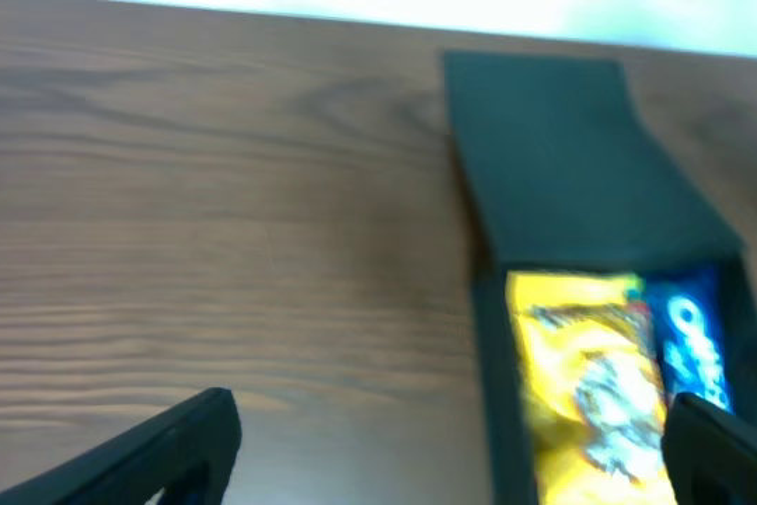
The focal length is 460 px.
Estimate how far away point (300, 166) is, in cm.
38.1
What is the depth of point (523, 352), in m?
0.287
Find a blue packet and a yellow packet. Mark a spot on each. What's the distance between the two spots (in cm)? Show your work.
Blue packet: at (679, 293), depth ≈ 35.8 cm
Yellow packet: at (592, 393), depth ≈ 28.4 cm
Difference in the image plane ≈ 10.8 cm
Depth difference = 35.8 − 28.4 = 7.4 cm
Distance = √(difference in the image plane² + depth difference²) = √(10.8² + 7.4²) = 13.1 cm
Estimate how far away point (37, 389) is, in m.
0.296
